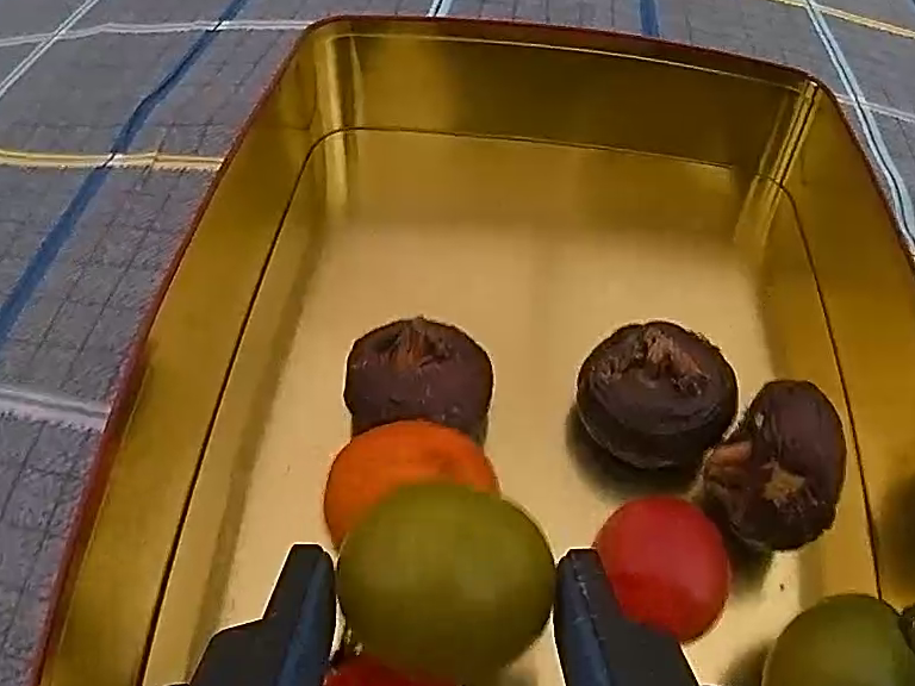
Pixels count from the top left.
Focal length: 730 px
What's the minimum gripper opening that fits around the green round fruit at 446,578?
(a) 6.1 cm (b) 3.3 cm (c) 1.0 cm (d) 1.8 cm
(b) 3.3 cm
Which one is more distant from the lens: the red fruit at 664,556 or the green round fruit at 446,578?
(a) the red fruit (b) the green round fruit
(a) the red fruit
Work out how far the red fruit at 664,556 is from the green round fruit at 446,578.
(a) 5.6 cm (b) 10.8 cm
(a) 5.6 cm
